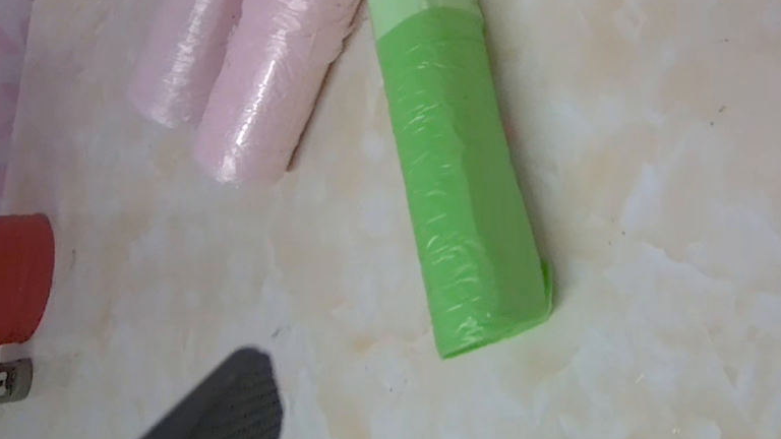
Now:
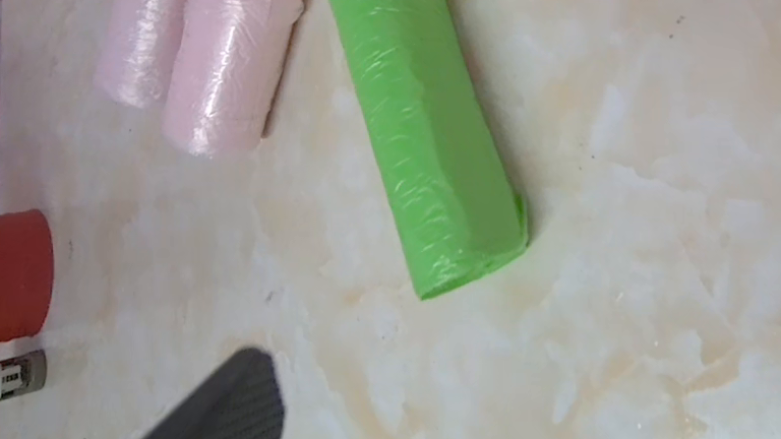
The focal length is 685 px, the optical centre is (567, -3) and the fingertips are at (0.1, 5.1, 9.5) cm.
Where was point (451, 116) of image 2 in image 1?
[488, 177]
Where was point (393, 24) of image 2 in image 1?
[438, 80]
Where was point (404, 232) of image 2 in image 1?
[431, 288]
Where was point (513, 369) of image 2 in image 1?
[523, 438]
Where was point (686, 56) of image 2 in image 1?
[726, 145]
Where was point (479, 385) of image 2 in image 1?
out of view
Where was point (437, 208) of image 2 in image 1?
[468, 269]
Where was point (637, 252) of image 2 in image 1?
[661, 334]
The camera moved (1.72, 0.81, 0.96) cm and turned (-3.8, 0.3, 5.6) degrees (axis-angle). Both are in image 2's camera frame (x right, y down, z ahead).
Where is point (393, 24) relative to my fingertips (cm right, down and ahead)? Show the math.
Match in image 1: (438, 80)
Lens distortion: small
Without the rotation = (438, 80) rotated by (3.8, -0.3, -5.6) degrees = (442, 47)
Shift in x = 442 - 393 = 49 px
Pixels from centre = 442 - 567 = -125 px
Depth = (focal length * move right - pixels from centre * move ahead) / shift = (685 * 1.72 - (-125) * 0.96) / 49 = (1178.2 - (-120)) / 49 = 1298.2 / 49 = 26.5 cm
Right of the camera = (x - centre x) * depth / focal length = (393 - 567) * 26.5 / 685 = -6.7 cm
Down from the camera = (y - centre y) * depth / focal length = (24 - (-3)) * 26.5 / 685 = 1.0 cm
From the fingertips = (right, down, depth) - fingertips = (-6.7, 1.0, 26.5) - (0.1, 5.1, 9.5) = (-6.8, -4.1, 17.0) cm
Between the fingers? no
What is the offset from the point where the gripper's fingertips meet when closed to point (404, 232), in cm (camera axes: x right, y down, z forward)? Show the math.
Match in image 1: (431, 288)
Lens distortion: small
Without the rotation = (431, 288) rotated by (3.8, -0.3, -5.6) degrees = (457, 248)
Shift in x = 457 - 404 = 53 px
Pixels from centre = 457 - 567 = -110 px
Depth = (focal length * move right - pixels from centre * move ahead) / shift = (685 * 1.72 - (-110) * 0.96) / 53 = (1178.2 - (-105.6)) / 53 = 1283.8 / 53 = 24.2 cm
Right of the camera: about -5.8 cm
Down from the camera: about 7.8 cm
From the fingertips = (right, down, depth) - fingertips = (-5.8, 7.8, 24.2) - (0.1, 5.1, 9.5) = (-5.9, 2.7, 14.7) cm
Between the fingers? no
